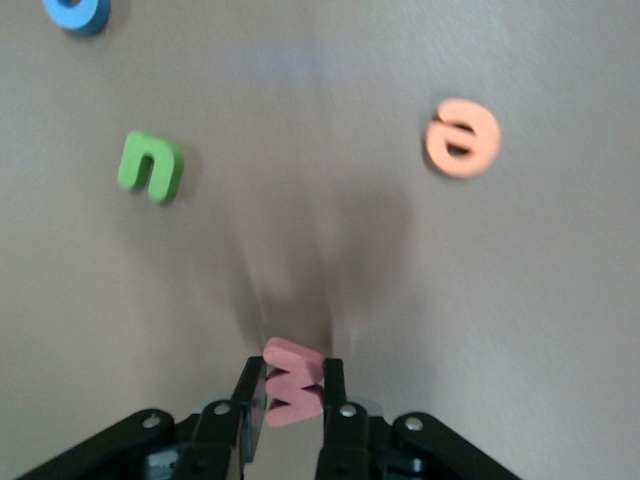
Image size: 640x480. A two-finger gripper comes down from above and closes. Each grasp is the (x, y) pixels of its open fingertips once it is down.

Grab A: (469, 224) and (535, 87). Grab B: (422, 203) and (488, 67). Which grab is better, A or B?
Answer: B

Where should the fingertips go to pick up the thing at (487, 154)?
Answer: [[447, 73], [471, 201]]

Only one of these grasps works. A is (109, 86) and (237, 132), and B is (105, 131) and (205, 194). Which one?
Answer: B

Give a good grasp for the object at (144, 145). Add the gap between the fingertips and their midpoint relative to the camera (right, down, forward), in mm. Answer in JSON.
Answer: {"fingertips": [[106, 148], [202, 184]], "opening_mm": 46, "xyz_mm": [-72, -32, 165]}

